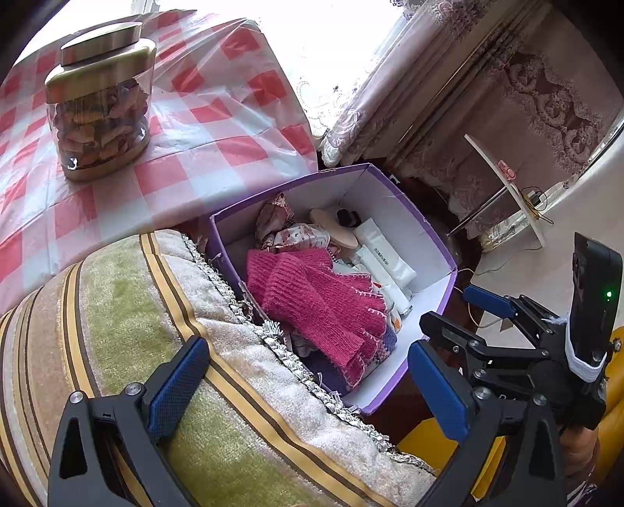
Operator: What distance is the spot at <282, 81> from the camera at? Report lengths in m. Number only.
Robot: 0.302
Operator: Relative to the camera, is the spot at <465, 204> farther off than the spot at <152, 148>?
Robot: yes
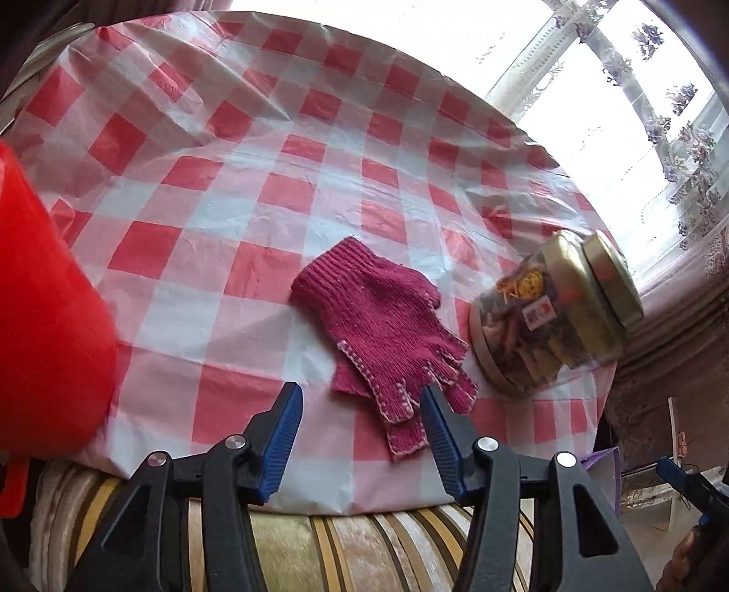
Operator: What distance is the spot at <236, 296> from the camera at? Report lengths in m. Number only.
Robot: 0.200
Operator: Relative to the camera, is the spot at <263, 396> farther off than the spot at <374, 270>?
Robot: no
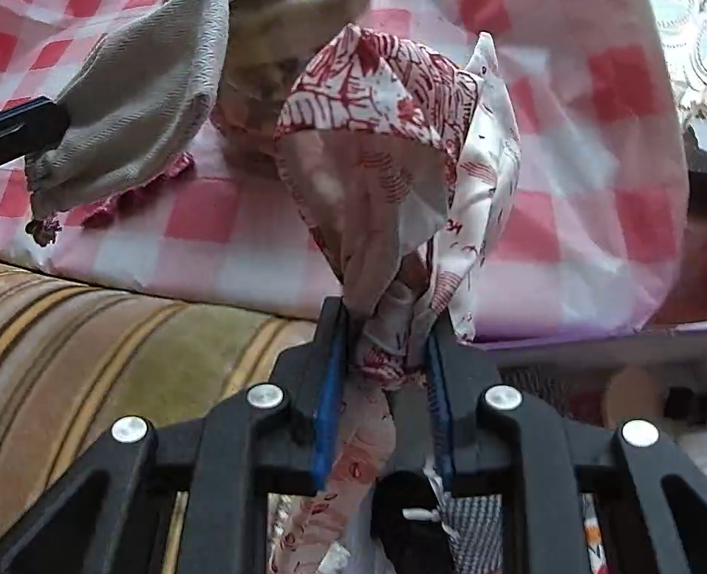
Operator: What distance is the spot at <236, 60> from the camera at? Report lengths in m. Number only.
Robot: 0.225
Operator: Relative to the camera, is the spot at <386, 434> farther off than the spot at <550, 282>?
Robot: no
